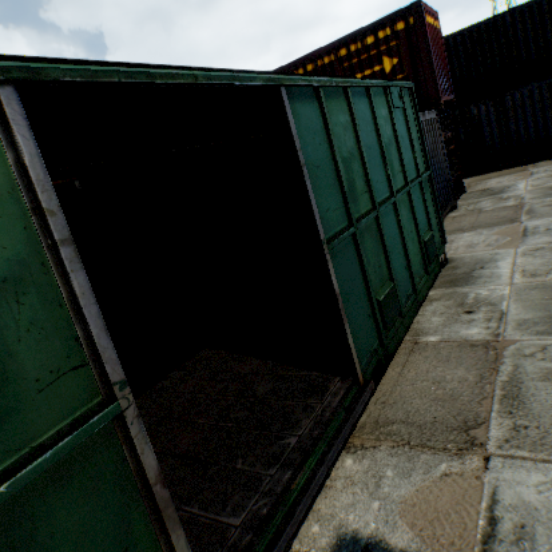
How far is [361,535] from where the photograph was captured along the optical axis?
3266mm

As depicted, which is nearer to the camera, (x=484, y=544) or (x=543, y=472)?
(x=484, y=544)

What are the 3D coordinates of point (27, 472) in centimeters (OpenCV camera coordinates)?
(-101, 79, 167)

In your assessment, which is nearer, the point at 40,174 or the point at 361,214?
the point at 40,174

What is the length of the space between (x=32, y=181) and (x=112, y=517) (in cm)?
163

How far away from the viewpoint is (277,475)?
134 inches

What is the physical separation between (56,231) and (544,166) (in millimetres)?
18410

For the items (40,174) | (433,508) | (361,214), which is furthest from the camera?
(361,214)

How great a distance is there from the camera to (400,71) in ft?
42.7

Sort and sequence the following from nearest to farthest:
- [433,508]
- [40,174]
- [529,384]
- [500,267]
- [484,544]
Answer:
[40,174]
[484,544]
[433,508]
[529,384]
[500,267]

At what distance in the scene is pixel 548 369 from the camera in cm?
463

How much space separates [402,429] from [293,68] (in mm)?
13261

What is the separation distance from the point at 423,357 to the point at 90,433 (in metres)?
4.46

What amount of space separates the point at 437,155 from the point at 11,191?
12372mm

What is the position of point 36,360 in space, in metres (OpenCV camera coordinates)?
(-1.05, 0.36, 1.79)

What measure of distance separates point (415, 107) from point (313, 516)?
7143 millimetres

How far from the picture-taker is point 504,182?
15.6 meters

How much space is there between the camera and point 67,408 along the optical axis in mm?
1892

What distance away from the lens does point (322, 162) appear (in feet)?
14.7

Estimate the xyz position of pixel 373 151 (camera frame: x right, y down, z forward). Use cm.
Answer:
(130, -170, 589)

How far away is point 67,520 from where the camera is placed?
6.04 ft

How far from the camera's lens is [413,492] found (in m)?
3.53

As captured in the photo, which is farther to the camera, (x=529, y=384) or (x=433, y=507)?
(x=529, y=384)
